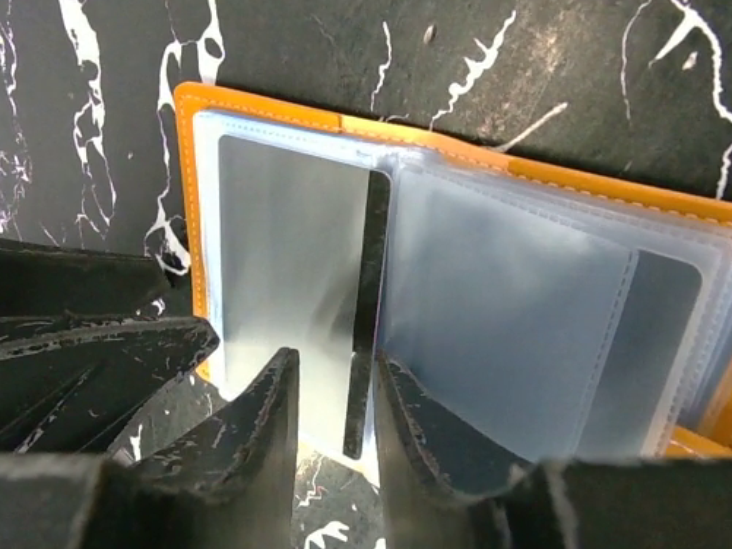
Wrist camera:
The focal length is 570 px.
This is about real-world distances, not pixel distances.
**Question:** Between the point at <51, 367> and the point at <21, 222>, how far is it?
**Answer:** 14.6 cm.

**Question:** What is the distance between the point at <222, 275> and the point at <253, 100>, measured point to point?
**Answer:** 5.3 cm.

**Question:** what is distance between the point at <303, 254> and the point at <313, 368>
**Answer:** 3.5 cm.

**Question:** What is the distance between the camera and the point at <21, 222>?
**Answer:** 25.4 cm.

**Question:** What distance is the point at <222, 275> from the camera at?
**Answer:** 17.4 cm.

